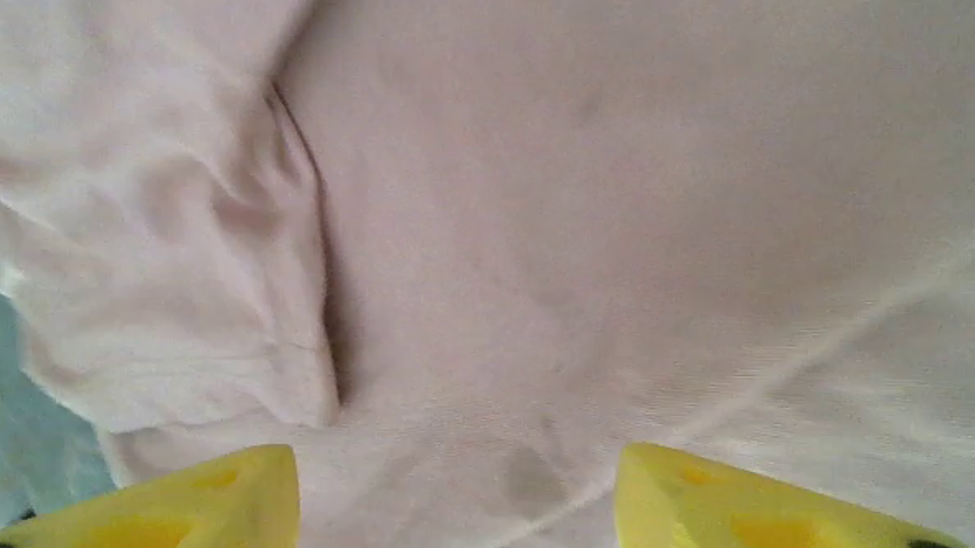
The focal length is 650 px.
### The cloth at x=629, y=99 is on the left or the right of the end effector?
Confirmed: right.

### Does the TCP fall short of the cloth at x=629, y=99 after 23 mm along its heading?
yes

